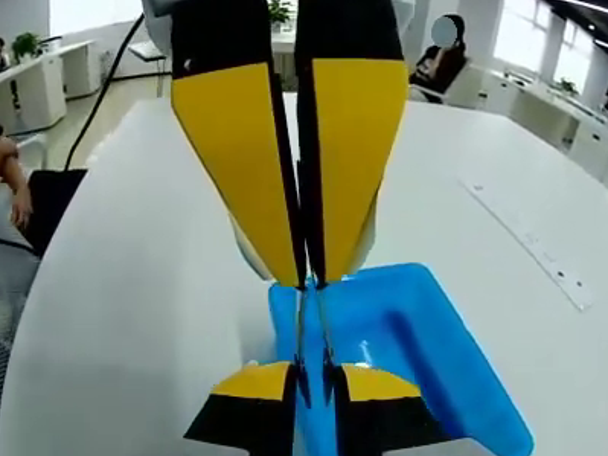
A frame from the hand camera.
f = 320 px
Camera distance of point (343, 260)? about 2.7 inches
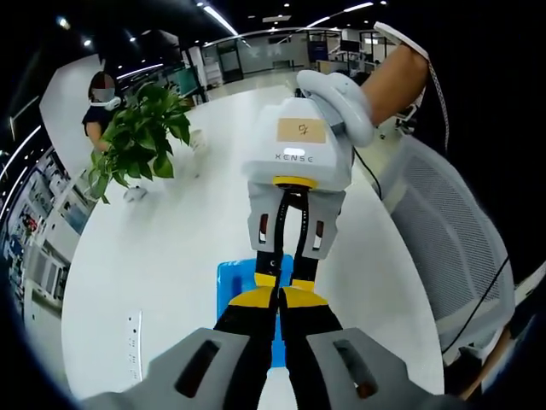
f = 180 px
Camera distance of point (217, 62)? about 166.0 inches
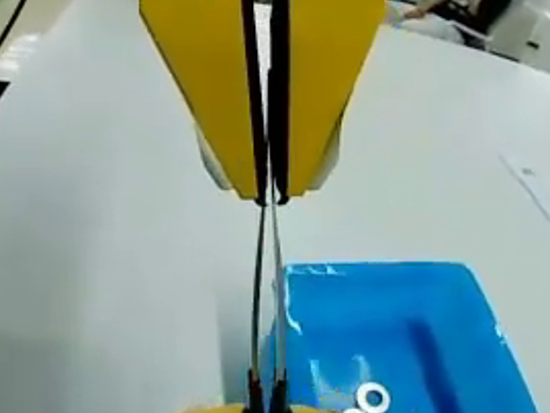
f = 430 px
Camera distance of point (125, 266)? about 10.2 inches
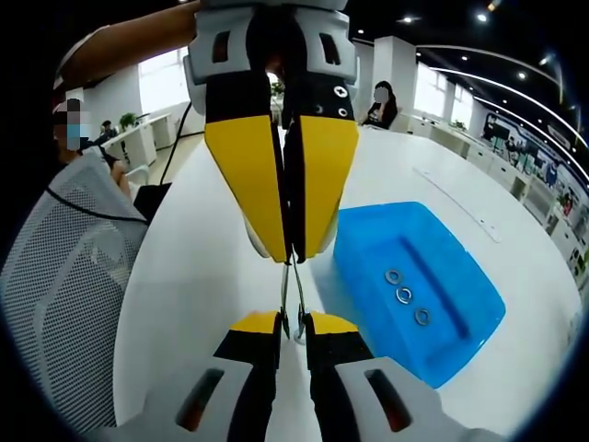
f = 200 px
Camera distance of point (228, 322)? about 5.6 inches
